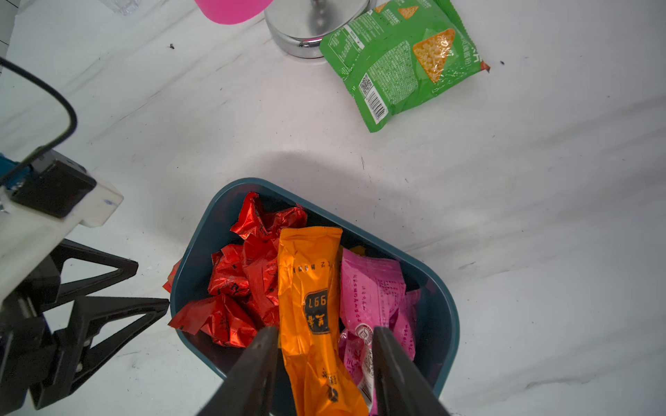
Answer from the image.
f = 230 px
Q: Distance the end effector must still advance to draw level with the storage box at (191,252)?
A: 0.120 m.
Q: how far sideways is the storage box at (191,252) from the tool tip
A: 0.131 m to the left.
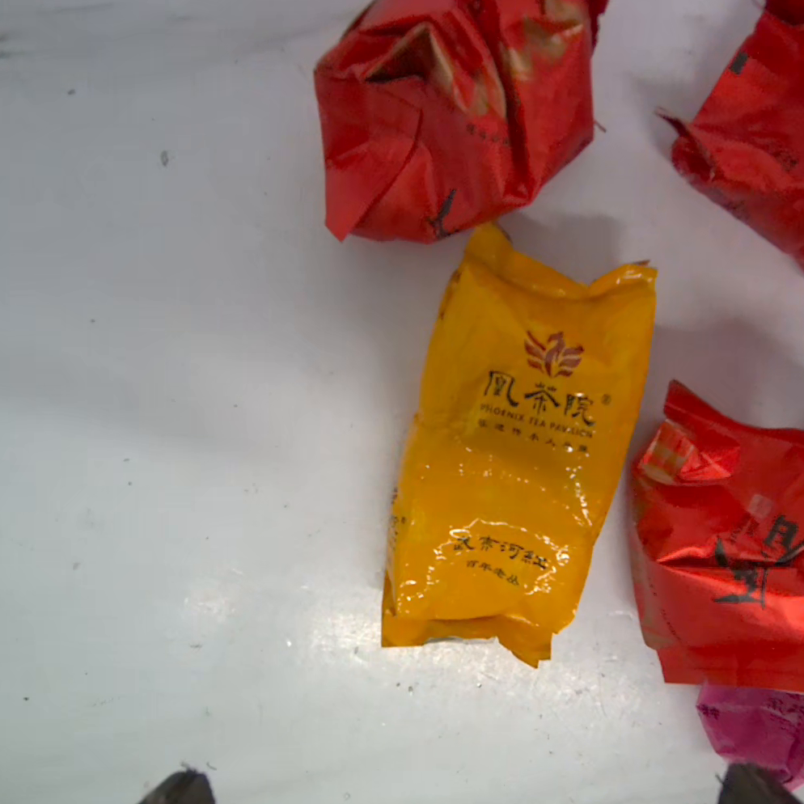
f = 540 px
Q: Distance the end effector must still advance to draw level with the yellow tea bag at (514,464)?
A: 0.062 m.
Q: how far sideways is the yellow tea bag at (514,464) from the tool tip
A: 0.020 m to the right.
